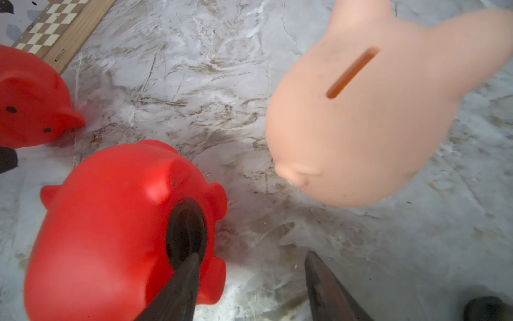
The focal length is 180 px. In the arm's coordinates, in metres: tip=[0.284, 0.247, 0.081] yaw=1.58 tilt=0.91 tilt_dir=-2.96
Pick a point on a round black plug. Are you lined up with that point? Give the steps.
Round black plug: at (185, 230)
Where the gripper would land if lowered vertically: (270, 256)
Error right in the picture ~ -0.037 m
Error up in the picture ~ 0.014 m
Picture right, in the arm's axes = (cos(yaw), sin(yaw)) = (cos(1.58), sin(1.58)) = (-0.009, 1.000)
Picture up, in the arm's axes = (-sin(yaw), cos(yaw)) = (-1.000, -0.009)
Move = error right * picture right + error up * picture up = -0.037 * (-0.009, 1.000) + 0.014 * (-1.000, -0.009) = (-0.014, -0.037) m
Target = tip + move = (0.284, 0.247) + (-0.014, -0.037) = (0.270, 0.210) m
Length of the move = sqrt((-0.014)**2 + (-0.037)**2) = 0.040 m
Lined up (within 0.02 m)? 0.040 >= 0.02, so no
